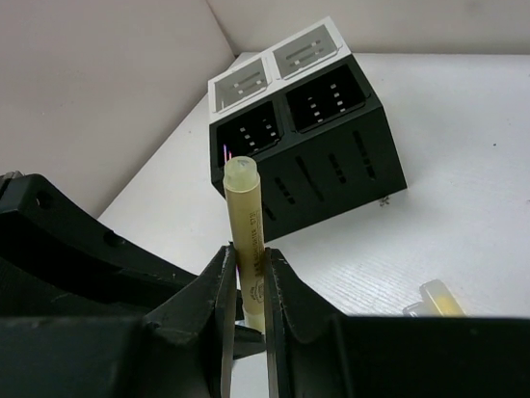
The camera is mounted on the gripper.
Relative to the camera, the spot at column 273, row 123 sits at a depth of 0.477m.
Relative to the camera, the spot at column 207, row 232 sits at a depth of 0.553m.
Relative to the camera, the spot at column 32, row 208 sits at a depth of 0.135m.
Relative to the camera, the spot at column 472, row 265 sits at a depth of 0.363m.
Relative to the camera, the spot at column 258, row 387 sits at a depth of 0.382m.
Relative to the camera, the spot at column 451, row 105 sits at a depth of 0.490m.
